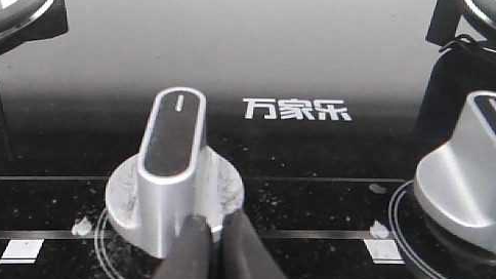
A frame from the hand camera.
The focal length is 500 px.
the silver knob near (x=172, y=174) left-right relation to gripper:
Left
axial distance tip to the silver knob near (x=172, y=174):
0.018 m
